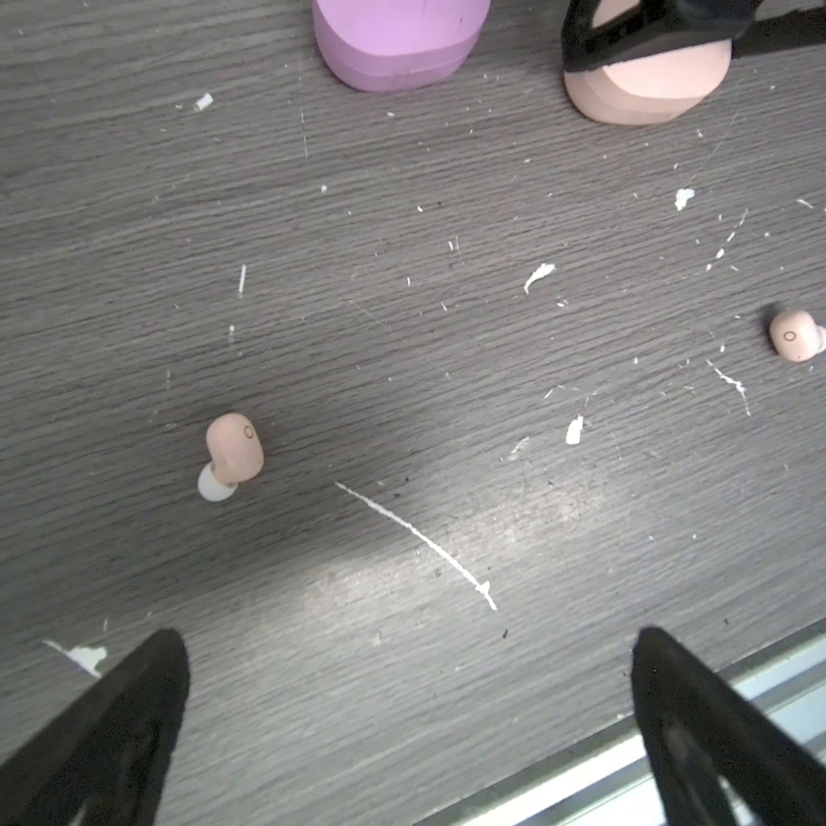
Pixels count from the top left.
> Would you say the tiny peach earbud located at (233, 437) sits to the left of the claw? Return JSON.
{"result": true}
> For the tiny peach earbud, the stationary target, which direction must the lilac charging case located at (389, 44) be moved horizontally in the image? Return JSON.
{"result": "left"}
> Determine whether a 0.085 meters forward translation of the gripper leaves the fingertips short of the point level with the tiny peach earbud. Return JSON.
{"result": false}
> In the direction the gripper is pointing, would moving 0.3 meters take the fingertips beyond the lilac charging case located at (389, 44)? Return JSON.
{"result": true}
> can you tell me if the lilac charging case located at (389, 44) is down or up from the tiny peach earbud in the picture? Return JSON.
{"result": "up"}
